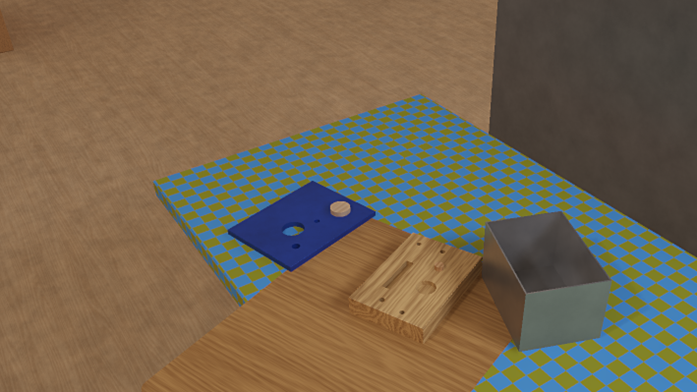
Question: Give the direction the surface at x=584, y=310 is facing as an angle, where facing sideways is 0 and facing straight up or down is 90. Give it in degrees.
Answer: 0 degrees

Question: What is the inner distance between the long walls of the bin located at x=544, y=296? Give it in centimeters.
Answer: 9 cm

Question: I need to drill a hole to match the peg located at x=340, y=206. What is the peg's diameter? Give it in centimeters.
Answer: 3 cm

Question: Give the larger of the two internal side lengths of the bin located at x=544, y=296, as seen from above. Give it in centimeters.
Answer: 13 cm

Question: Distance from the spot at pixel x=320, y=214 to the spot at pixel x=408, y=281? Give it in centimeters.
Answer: 20 cm

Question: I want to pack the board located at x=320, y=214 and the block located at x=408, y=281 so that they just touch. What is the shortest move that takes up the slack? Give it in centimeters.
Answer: 9 cm

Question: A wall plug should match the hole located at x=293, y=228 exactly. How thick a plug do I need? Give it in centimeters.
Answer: 3 cm

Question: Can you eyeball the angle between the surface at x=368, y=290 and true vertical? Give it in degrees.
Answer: 90 degrees

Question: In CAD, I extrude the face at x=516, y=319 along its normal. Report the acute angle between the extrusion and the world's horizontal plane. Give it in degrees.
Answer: 0 degrees

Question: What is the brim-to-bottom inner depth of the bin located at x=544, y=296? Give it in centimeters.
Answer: 8 cm

